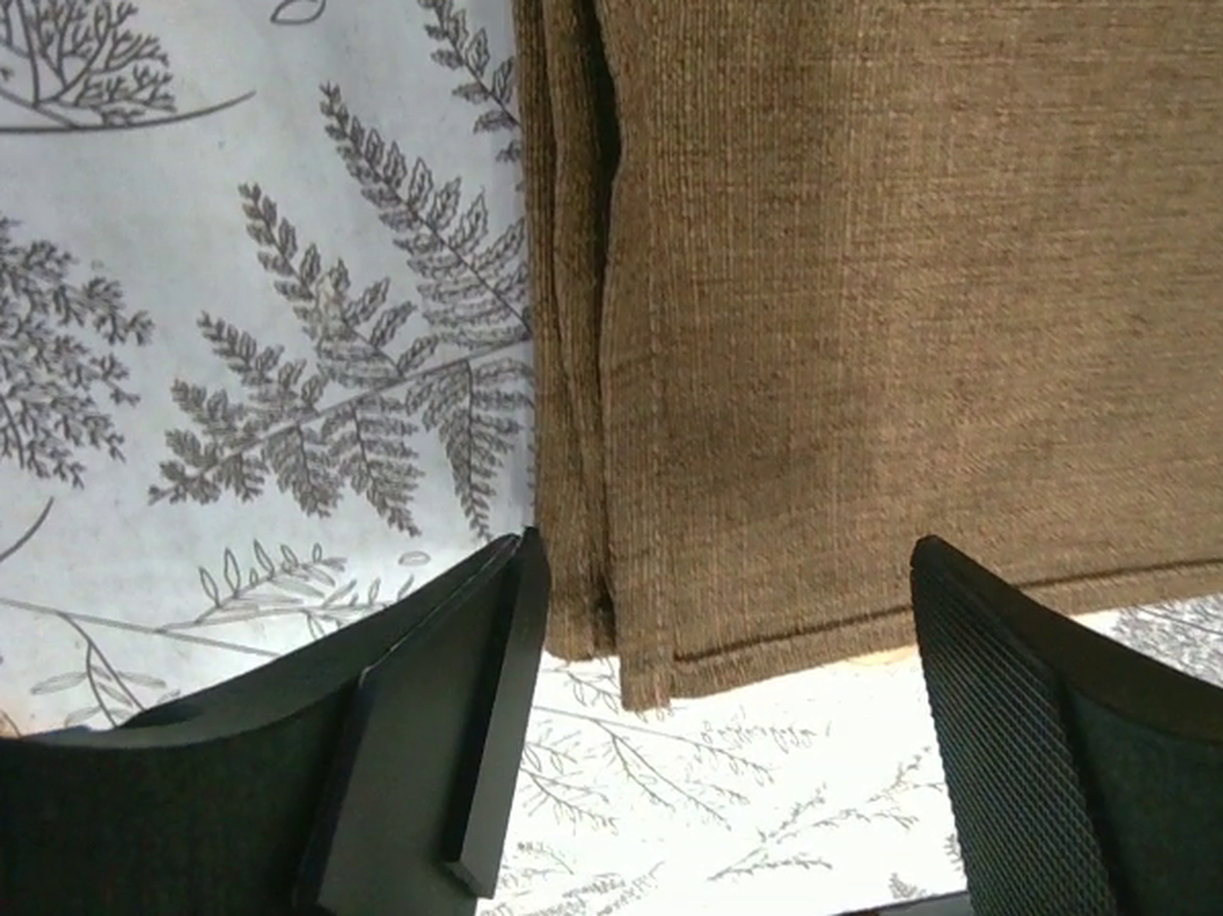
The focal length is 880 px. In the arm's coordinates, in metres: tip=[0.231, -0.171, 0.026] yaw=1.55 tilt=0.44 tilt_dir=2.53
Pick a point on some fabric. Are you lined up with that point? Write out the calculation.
Fabric: pixel (1066, 238)
Spot straight below the gripper: (708, 511)
Gap right in the image ≈ 0.065 m
Gap up in the image ≈ 0.044 m
Image right, in the arm's axes = (cos(yaw), sin(yaw)) = (cos(1.55), sin(1.55)) = (0.021, 1.000)
Image up, in the arm's axes = (-sin(yaw), cos(yaw)) = (-1.000, 0.021)
Move = gap right * image right + gap up * image up = 0.065 * (0.021, 1.000) + 0.044 * (-1.000, 0.021) = (-0.043, 0.066) m
New position = tip + move = (0.231, -0.171) + (-0.043, 0.066) = (0.188, -0.105) m
Distance to move = sqrt((-0.043)^2 + 0.066^2) = 0.079 m
Lined up (within 0.02 m)? 0.079 >= 0.02, so no
